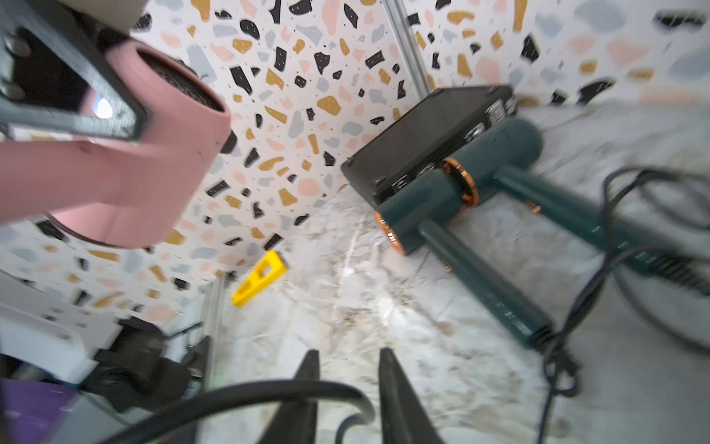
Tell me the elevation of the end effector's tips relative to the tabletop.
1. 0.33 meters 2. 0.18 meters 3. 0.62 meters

2

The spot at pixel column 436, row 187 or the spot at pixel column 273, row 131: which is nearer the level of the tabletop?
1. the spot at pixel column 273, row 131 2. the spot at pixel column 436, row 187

2

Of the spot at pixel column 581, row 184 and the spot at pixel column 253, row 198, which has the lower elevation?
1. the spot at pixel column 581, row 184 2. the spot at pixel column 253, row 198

1

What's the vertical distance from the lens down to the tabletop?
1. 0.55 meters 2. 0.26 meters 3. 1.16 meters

2

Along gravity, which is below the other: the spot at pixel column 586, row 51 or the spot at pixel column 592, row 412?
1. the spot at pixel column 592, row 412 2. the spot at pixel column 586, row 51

1

